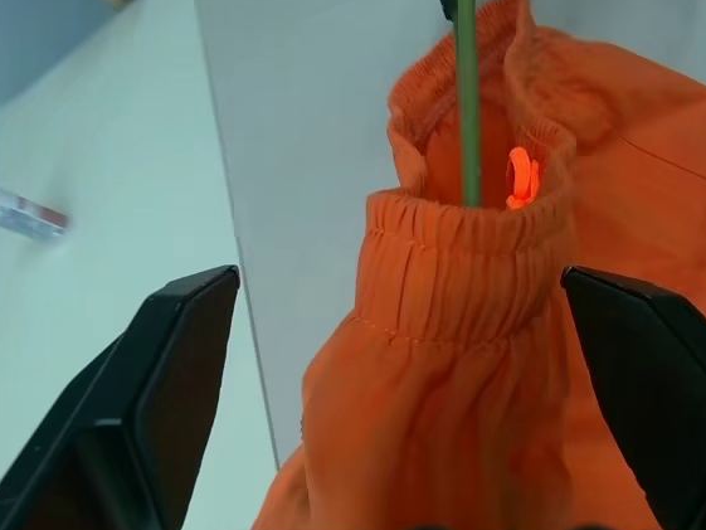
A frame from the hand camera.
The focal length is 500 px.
I'm trying to tell which is farther from the camera, the point at (657, 214) or the point at (176, 480).
=> the point at (657, 214)
Quick one: depth of the point at (636, 407), in cm?
=> ~8.0 cm
Find the distance between the point at (696, 332) and the camera. [cm]
=> ~7.2 cm
